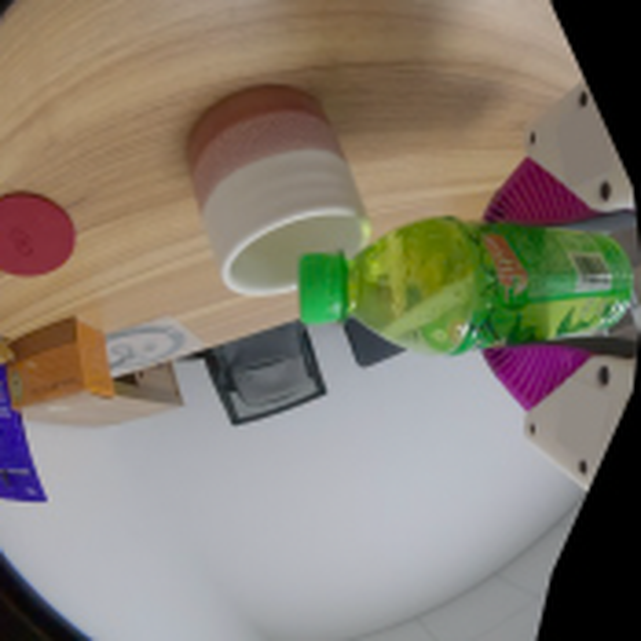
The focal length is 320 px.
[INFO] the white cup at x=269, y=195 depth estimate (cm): 11
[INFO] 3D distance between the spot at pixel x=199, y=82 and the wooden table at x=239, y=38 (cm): 3
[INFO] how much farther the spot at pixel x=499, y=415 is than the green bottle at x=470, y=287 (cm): 151
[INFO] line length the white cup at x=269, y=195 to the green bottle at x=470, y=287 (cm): 8
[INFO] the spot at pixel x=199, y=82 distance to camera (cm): 11
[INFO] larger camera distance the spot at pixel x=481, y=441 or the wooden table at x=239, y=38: spot at pixel x=481, y=441
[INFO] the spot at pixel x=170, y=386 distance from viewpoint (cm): 111
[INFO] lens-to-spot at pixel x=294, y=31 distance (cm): 10
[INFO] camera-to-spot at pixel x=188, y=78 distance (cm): 10
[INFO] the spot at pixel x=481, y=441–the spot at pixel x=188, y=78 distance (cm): 191
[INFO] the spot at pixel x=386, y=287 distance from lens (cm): 10
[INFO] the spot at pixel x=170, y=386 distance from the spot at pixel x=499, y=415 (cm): 170
